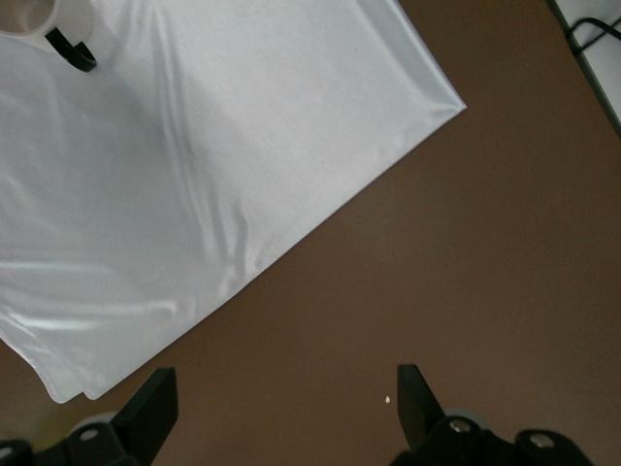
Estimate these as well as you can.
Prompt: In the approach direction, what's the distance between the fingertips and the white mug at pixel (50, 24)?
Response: About 9.1 in

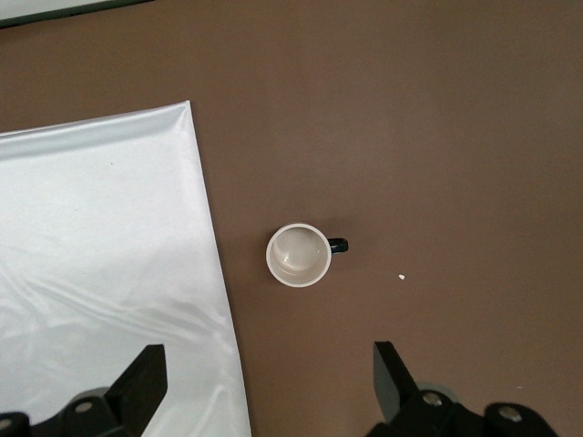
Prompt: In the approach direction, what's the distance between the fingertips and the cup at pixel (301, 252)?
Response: About 17.1 in

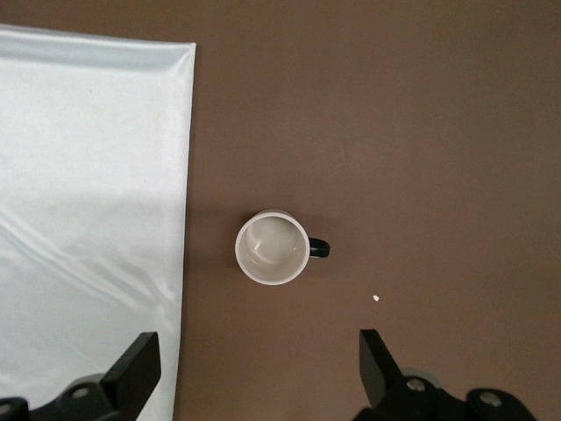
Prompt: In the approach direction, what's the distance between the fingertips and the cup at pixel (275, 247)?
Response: About 13.8 in

